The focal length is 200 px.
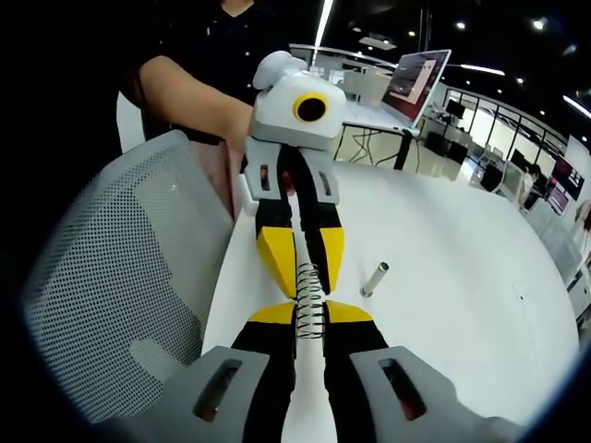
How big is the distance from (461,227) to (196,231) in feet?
1.77

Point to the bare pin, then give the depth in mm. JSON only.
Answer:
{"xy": [373, 278], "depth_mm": 205}

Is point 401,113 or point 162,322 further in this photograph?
point 401,113

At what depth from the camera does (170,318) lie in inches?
6.02

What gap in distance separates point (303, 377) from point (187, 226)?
0.21m

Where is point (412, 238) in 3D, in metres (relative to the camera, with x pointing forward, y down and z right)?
(0.316, 0.035, 0.198)

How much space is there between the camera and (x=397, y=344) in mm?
173

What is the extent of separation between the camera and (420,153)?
3451mm

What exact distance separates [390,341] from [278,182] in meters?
0.21

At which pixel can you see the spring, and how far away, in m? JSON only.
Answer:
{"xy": [310, 299], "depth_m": 0.118}

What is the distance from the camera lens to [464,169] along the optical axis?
342.4 centimetres

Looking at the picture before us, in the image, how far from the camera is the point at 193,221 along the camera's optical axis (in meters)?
0.22

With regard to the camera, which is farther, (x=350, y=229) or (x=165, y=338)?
(x=350, y=229)

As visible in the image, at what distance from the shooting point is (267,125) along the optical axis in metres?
0.14

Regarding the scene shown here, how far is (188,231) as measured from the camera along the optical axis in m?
0.21

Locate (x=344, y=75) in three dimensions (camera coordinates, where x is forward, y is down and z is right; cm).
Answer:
(392.7, -367.0, 106.4)

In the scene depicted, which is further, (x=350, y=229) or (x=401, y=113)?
(x=401, y=113)

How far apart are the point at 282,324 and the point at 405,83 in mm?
663

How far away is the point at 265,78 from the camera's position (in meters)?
0.13
